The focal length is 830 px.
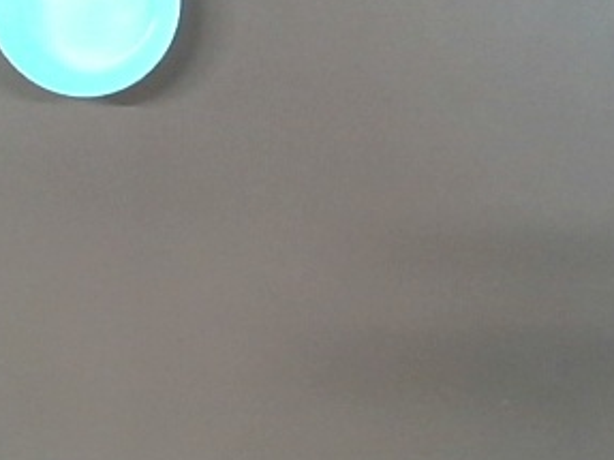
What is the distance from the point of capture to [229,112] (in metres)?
0.559

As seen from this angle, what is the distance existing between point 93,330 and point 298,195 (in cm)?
17.5

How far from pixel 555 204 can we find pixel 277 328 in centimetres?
21.2

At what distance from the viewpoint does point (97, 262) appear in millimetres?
571

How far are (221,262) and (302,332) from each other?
0.078m

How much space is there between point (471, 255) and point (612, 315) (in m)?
0.113

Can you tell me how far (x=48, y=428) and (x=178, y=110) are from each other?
0.253 metres

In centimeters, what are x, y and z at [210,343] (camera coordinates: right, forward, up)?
(-7.0, 59.2, -8.1)

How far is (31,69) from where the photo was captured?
1.670 feet

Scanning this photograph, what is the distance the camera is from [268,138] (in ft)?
1.853

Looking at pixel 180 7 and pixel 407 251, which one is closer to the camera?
pixel 180 7

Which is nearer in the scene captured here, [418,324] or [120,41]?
[120,41]

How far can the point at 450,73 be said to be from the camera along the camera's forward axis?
568mm

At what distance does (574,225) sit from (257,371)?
24.5cm

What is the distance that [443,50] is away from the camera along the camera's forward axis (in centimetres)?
56.4

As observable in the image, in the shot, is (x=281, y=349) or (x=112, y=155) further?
(x=281, y=349)

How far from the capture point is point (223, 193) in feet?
1.869

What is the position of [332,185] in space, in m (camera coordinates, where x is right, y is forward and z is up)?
(0.016, 0.576, 0.031)

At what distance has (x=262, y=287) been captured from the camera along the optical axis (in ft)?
1.926

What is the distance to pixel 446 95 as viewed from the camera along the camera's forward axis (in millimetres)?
571

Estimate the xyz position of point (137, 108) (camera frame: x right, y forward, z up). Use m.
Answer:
(-0.115, 0.551, 0.083)
